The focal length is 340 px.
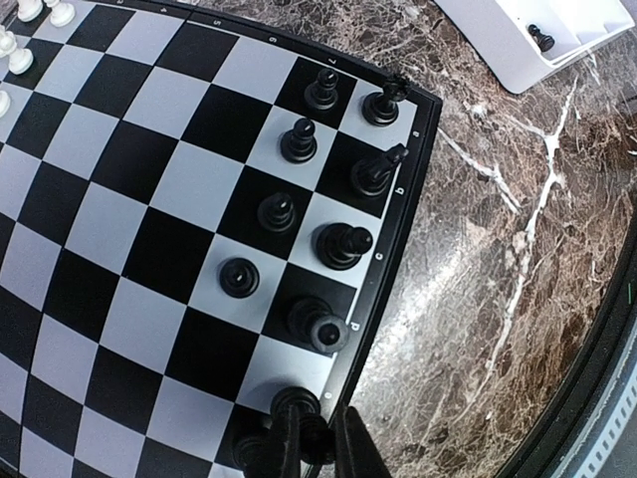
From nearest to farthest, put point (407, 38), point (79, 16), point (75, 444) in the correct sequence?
point (75, 444) < point (79, 16) < point (407, 38)

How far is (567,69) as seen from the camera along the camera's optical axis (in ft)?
0.69

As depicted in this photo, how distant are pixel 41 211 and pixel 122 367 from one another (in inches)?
3.15

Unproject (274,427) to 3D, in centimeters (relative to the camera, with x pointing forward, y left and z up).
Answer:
(7.6, 0.9, -4.6)

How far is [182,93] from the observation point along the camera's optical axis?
5.49 inches

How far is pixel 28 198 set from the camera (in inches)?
4.79

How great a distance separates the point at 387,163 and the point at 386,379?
4.04 inches

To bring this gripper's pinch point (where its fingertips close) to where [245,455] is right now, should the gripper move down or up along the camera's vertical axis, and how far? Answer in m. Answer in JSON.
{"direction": "down", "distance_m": 0.035}

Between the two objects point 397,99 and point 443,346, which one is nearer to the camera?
point 397,99

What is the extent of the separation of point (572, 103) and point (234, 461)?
0.33m

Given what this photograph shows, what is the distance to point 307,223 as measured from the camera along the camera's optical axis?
0.463 ft

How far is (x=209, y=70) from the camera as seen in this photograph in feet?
0.47

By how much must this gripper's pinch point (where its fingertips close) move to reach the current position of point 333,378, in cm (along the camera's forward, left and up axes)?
(4.3, -0.8, -0.4)

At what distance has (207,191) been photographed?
0.447ft

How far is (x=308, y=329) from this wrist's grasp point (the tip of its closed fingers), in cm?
3.8

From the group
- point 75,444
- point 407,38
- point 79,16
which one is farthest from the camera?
point 407,38

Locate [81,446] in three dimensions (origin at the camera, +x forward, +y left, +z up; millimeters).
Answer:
(113, 106, -95)

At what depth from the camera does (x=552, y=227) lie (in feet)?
0.60

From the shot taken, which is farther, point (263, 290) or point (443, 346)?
point (443, 346)

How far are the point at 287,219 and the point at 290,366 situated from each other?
0.196 feet

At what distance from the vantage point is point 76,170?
0.13 meters

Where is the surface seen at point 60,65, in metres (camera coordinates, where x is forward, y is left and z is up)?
(0.131, 0.132, 0.093)

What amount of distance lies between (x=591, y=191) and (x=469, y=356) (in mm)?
164

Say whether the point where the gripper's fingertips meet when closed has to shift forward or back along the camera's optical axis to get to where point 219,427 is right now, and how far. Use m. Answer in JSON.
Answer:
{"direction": "forward", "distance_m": 0.033}

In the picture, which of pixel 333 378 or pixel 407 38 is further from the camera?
pixel 407 38

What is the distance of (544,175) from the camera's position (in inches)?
7.37

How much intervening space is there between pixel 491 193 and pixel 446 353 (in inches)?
3.66
